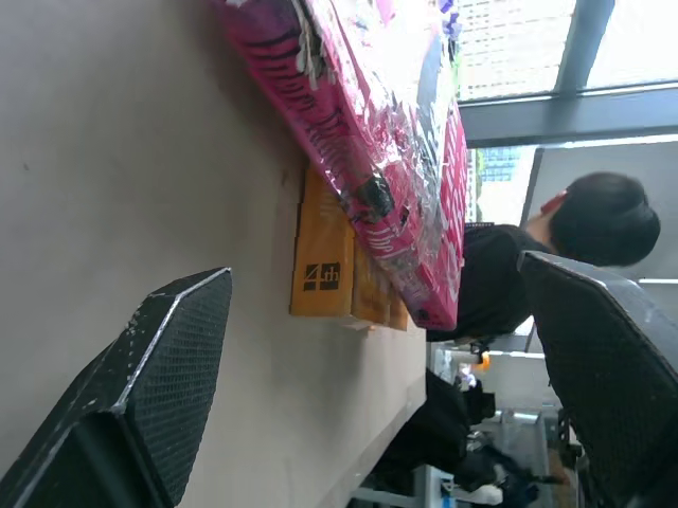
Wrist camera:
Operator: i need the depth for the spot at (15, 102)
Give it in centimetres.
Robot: 8
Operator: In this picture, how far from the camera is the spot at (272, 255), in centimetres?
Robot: 17
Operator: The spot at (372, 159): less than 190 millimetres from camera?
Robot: Yes
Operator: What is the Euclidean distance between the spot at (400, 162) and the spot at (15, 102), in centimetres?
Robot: 13
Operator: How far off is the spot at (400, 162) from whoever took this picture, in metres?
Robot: 0.17
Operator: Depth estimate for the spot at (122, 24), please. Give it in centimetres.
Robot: 10
